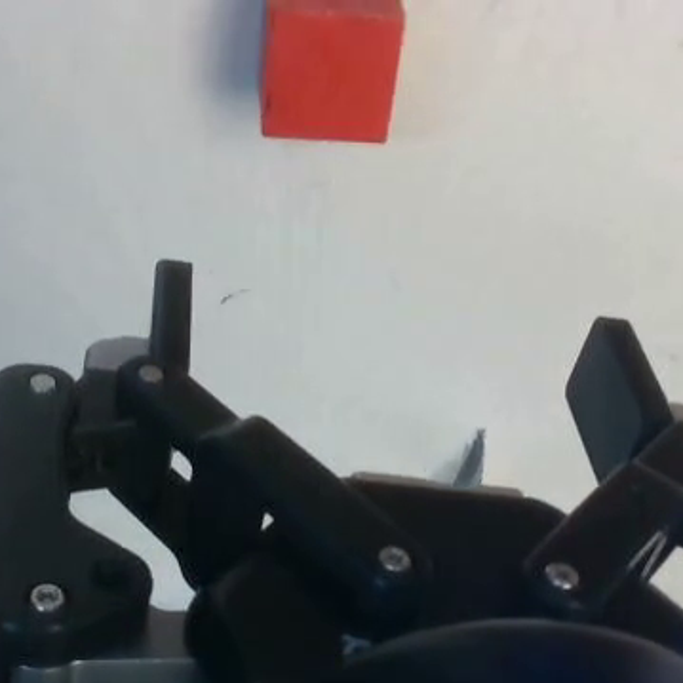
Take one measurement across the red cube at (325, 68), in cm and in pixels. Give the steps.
Physical size ≈ 5.1 cm
Endpoints: (261, 64), (397, 73)
Size in the image = √((397 - 261)² + (73 - 64)²) = 136 px
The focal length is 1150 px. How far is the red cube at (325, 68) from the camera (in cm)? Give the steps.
Distance = focal length · physical size / size in the image = 1150 · 5.1 / 136 = 43.1 cm
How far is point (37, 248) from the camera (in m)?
0.538
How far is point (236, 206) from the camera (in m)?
0.524
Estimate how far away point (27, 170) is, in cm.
51.1
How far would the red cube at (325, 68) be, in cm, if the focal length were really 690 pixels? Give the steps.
Distance = focal length · physical size / size in the image = 690 · 5.1 / 136 = 25.9 cm
